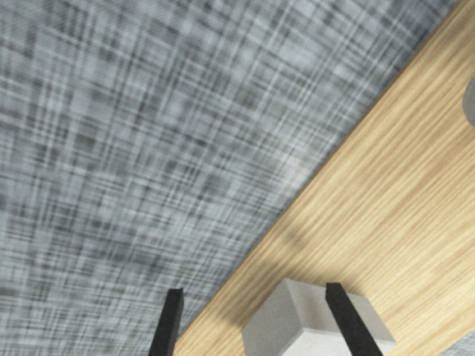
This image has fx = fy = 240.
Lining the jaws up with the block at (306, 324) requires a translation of 0.9 inches right and 0.4 inches down.
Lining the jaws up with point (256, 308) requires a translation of 0.1 inches right and 1.1 inches down.
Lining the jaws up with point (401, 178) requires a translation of 2.7 inches right and 2.1 inches up.
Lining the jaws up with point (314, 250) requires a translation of 1.2 inches right and 0.5 inches up.
